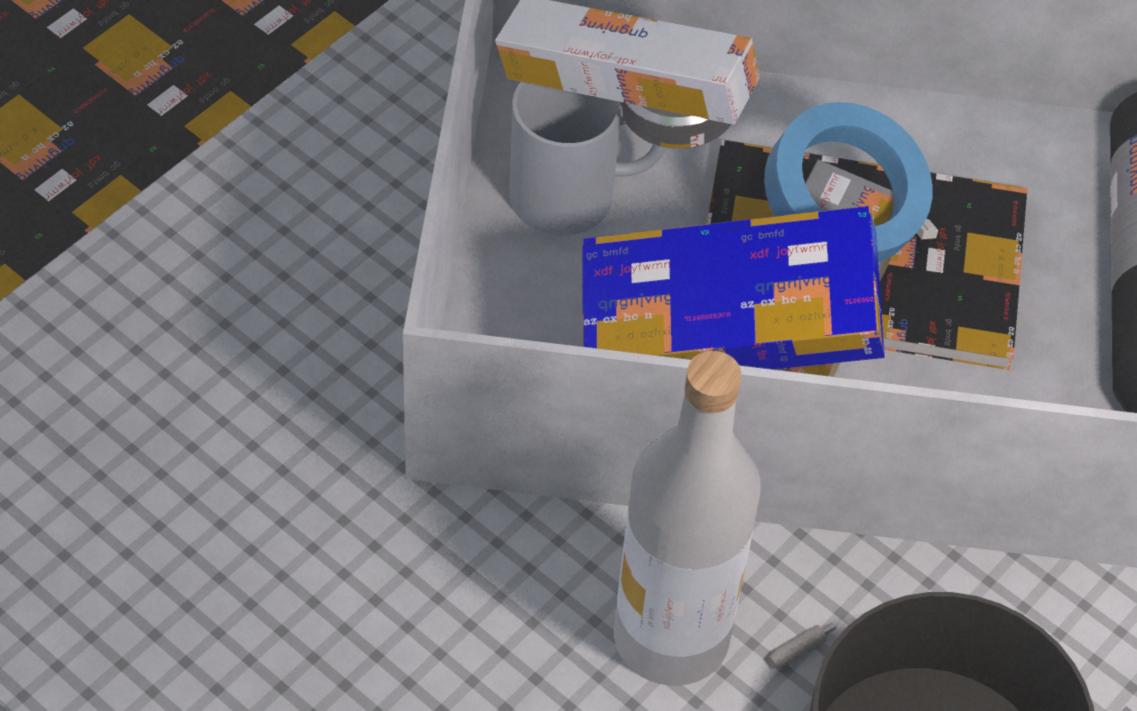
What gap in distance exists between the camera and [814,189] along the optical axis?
5.621 feet

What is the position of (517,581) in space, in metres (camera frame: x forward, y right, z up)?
(1.646, -0.033, -0.148)

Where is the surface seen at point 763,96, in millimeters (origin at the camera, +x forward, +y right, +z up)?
(1888, 147, 195)

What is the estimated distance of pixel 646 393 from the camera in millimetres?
1570

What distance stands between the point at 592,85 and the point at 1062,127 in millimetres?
400

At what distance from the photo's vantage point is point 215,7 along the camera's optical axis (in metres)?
3.10

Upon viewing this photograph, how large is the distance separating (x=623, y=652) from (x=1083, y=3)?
58.7cm

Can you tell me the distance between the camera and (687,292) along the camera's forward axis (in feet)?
5.31

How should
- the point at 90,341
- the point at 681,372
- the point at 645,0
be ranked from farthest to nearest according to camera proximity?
the point at 645,0 → the point at 90,341 → the point at 681,372

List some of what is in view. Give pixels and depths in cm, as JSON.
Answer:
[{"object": "box", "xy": [629, 59], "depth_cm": 166.7}]

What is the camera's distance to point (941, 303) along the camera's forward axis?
176.8cm

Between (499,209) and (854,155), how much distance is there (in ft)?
0.88

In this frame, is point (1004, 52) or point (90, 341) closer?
point (90, 341)

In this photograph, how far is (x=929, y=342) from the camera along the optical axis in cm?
174.8

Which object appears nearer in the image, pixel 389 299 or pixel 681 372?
pixel 681 372

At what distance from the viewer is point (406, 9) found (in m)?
1.93

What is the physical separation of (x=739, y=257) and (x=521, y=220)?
0.24m

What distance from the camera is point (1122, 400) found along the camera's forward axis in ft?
5.58
